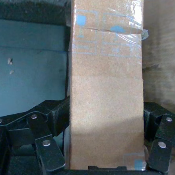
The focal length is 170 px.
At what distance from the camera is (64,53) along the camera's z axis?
0.956 feet

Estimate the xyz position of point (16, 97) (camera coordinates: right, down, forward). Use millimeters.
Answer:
(-117, 17, 286)

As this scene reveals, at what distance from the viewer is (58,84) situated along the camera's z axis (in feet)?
0.97

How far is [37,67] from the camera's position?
0.942 ft

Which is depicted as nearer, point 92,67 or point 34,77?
point 92,67

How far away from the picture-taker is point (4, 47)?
274 millimetres

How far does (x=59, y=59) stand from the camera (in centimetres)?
29.2

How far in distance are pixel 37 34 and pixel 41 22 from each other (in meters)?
0.02

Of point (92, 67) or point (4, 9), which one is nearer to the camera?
point (92, 67)

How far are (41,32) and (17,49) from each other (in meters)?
0.05

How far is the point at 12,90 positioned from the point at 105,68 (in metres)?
0.21

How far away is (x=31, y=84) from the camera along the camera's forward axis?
0.946 feet

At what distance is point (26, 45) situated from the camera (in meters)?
0.27

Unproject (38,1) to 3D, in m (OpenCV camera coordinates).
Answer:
(-0.059, -0.104, 0.208)

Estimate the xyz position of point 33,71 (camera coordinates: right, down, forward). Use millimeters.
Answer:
(-90, -26, 287)

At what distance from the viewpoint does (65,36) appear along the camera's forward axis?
28.1 centimetres

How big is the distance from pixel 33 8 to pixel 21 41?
0.203 ft

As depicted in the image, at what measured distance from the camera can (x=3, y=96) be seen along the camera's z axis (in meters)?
0.28

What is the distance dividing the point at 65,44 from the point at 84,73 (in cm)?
18.1

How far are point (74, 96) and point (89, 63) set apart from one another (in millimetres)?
24
